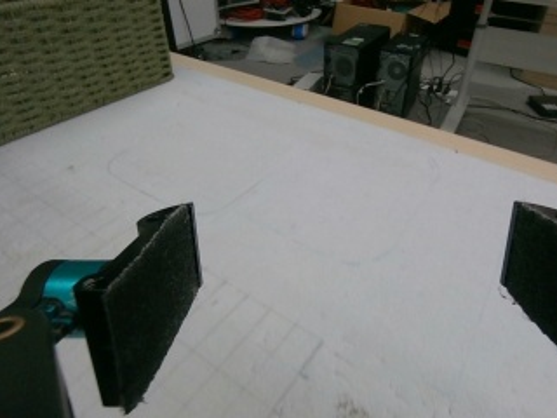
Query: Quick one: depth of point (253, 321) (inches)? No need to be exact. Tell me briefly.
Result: Close to 9 inches.
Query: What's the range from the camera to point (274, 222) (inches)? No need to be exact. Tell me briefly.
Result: Close to 12 inches.
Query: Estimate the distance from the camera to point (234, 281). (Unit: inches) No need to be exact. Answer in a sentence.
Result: Point (234, 281) sits about 10 inches away.
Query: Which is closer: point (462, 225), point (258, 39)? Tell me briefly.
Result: Point (462, 225), by the look of it.
